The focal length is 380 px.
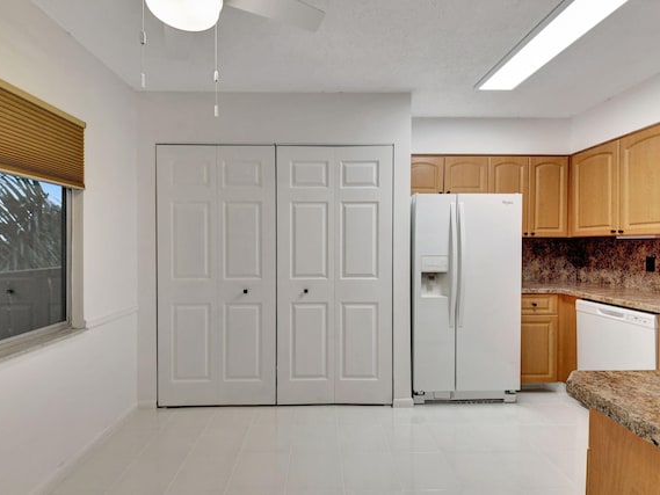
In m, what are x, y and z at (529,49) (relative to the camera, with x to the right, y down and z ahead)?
(1.23, -1.23, 2.37)

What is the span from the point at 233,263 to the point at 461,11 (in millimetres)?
2250

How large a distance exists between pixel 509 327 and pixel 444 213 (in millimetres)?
1075

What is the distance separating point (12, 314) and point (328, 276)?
1981mm

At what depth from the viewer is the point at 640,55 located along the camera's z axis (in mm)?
2469

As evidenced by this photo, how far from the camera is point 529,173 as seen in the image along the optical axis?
146 inches

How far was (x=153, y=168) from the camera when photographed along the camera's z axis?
9.85 feet

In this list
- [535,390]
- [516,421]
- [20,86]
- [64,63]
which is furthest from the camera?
[535,390]

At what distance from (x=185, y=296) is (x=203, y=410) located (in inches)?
36.0

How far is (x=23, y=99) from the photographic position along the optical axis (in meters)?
1.83

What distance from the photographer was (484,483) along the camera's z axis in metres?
2.10

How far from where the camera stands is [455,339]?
3.10 m

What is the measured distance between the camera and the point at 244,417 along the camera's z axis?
9.47 ft

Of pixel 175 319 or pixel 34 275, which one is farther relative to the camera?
pixel 175 319

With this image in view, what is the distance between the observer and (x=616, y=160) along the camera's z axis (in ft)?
10.5

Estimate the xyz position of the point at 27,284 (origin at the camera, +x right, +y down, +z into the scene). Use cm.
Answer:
(-160, 20, 199)

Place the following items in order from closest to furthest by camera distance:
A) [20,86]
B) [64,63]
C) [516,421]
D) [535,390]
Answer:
1. [20,86]
2. [64,63]
3. [516,421]
4. [535,390]

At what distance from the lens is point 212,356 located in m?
3.04

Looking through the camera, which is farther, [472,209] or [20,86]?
[472,209]

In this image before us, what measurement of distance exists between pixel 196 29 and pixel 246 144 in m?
1.80

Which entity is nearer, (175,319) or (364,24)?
(364,24)

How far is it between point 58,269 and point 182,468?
1383 mm

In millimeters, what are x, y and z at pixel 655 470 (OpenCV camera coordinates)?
(701, 479, 829)
